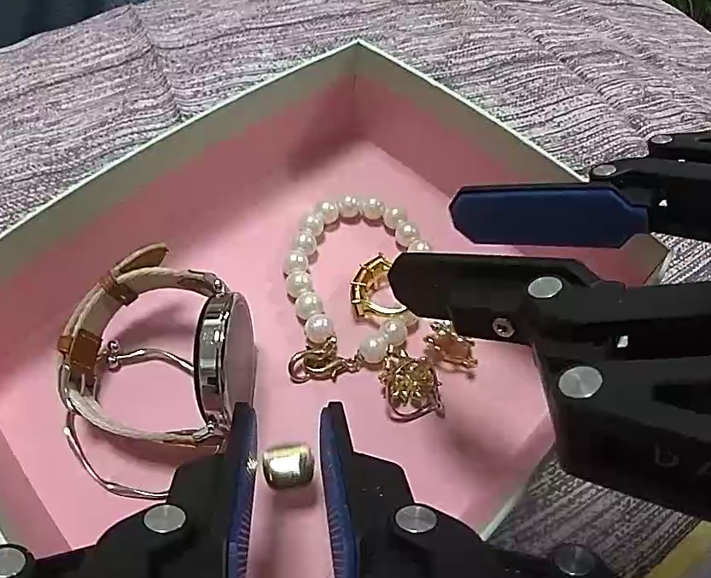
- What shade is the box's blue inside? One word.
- Pink
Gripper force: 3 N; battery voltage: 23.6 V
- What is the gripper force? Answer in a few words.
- 3 N
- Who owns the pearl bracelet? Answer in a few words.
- Can't tell from the photo.
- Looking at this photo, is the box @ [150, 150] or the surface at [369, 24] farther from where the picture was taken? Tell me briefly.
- I think the surface at [369, 24].
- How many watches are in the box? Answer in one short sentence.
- There is one watch in the box.
